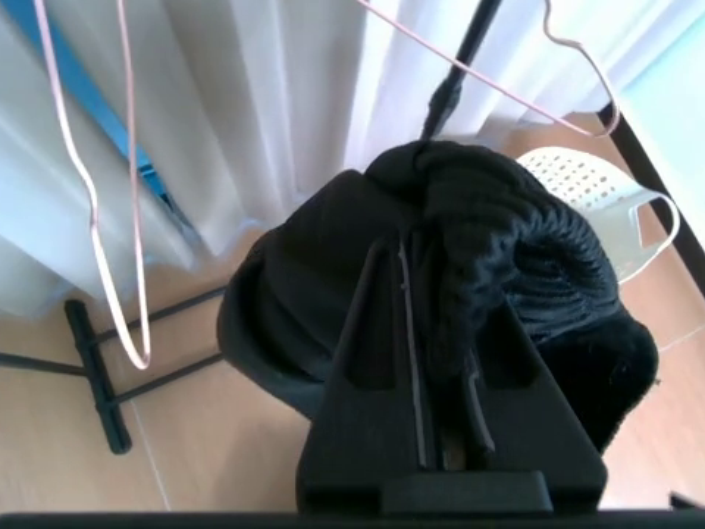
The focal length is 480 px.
farther from lens, point (113, 347) or point (366, 46): point (113, 347)
farther from lens, point (641, 90) or point (168, 229): point (641, 90)
farther from lens, point (294, 128) or point (11, 204): point (294, 128)
point (387, 112) camera depth (cm): 113.4
